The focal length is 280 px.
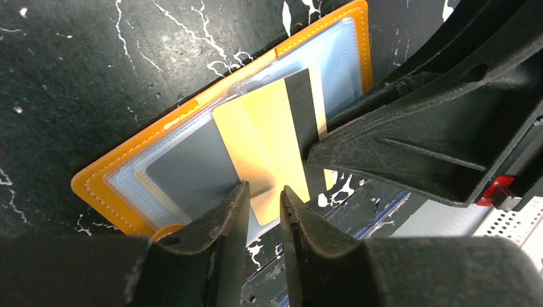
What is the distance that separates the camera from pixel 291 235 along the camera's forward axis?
0.089 meters

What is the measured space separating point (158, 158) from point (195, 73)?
39 mm

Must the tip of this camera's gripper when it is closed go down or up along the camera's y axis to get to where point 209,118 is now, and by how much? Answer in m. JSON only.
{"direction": "up", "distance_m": 0.034}

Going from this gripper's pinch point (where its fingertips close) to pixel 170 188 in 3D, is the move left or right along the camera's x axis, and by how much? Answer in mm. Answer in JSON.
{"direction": "left", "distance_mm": 41}

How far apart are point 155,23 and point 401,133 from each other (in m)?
0.115

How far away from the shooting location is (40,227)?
105mm

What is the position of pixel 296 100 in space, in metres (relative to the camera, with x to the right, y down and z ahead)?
(0.015, -0.028, 0.137)

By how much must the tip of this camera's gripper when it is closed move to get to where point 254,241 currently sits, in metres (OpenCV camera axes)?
(-0.006, 0.039, 0.036)

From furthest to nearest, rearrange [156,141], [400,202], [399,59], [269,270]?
[400,202] → [269,270] → [399,59] → [156,141]

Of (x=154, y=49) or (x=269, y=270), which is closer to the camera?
(x=154, y=49)

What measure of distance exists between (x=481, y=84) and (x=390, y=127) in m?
0.038

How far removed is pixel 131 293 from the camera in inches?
1.27

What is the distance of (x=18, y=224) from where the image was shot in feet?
0.329

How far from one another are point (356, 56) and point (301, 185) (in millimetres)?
80

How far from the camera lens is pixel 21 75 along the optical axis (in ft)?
0.276

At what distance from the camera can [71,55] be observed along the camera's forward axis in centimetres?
8.9

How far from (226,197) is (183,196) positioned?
2.3 centimetres

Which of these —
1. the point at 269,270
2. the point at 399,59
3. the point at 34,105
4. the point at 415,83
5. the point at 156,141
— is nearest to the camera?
the point at 34,105

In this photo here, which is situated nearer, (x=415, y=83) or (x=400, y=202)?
(x=415, y=83)

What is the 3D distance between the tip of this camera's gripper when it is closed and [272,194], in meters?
0.013

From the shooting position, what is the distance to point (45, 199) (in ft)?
0.335

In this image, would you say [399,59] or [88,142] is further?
[399,59]

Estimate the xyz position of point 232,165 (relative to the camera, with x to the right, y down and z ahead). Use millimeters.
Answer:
(-17, 5, 139)

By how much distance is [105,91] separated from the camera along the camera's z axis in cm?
9.9

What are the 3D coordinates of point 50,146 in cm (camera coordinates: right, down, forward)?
(-7.6, -0.3, 9.6)

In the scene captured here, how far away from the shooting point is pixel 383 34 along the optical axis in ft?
0.569

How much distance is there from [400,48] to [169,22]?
0.518 ft
